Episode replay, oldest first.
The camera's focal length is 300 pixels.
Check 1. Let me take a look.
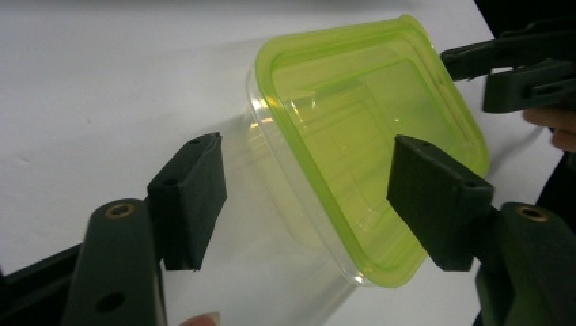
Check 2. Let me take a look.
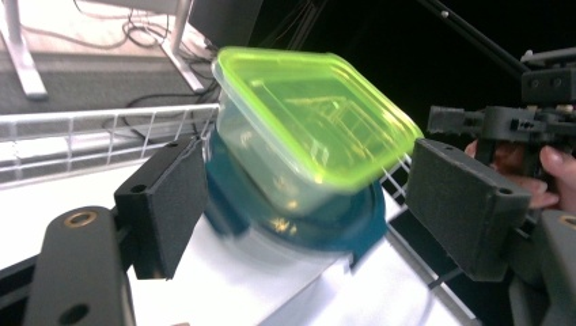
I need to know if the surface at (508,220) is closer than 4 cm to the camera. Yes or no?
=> no
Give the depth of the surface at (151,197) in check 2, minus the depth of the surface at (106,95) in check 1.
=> -5.1 cm
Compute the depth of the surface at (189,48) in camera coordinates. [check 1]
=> roughly 15.4 cm
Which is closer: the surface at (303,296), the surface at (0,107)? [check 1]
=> the surface at (0,107)
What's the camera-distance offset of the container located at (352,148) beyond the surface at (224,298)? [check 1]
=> roughly 6.5 cm
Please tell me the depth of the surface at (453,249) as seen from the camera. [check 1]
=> roughly 8.0 cm
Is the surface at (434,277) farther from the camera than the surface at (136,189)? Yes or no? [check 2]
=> yes
